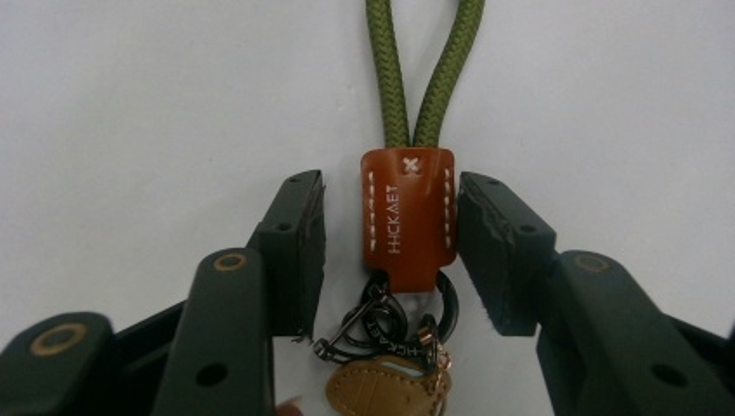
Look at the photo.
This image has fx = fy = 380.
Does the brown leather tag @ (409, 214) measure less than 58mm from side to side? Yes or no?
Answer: yes
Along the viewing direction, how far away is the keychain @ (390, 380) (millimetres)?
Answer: ~104mm
